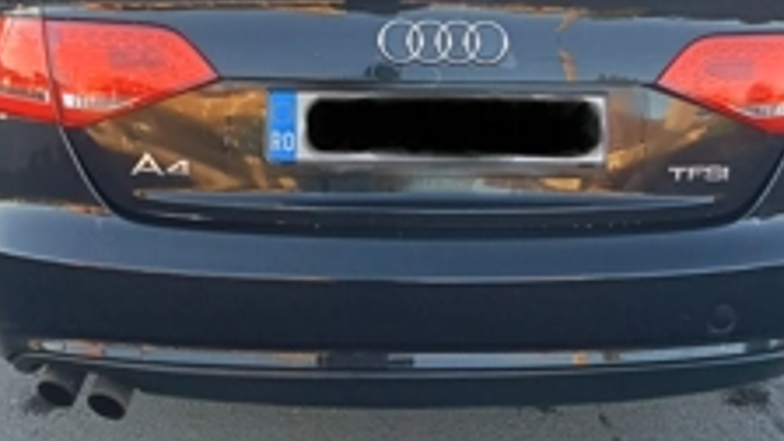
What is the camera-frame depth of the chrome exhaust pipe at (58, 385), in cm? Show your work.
Edge pixels: (36, 385), (82, 385)
Real size across the line of sight ≈ 7.8 cm
Size in the image = 82 - 36 = 46 px
Focal length ≈ 1090 px
Distance = focal length · real size / size in the image = 1090 · 7.8 / 46 = 184.8 cm
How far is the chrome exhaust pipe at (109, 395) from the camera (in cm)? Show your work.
Edge pixels: (87, 392), (128, 407)
Real size across the line of sight ≈ 7.5 cm
Size in the image = √((128 - 87)² + (407 - 392)²) = 44 px
Distance = focal length · real size / size in the image = 1090 · 7.5 / 44 = 185.8 cm
